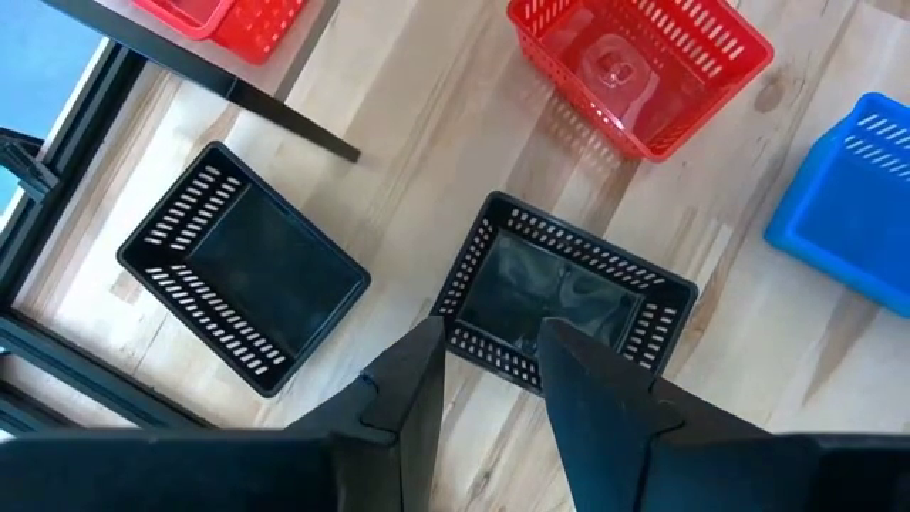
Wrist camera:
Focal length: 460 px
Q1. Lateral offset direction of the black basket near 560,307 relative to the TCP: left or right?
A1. Right, no doubt.

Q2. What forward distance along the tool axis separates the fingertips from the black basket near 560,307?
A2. 23 centimetres in the pointing direction.

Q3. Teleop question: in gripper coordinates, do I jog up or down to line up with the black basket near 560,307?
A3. You'd move down.

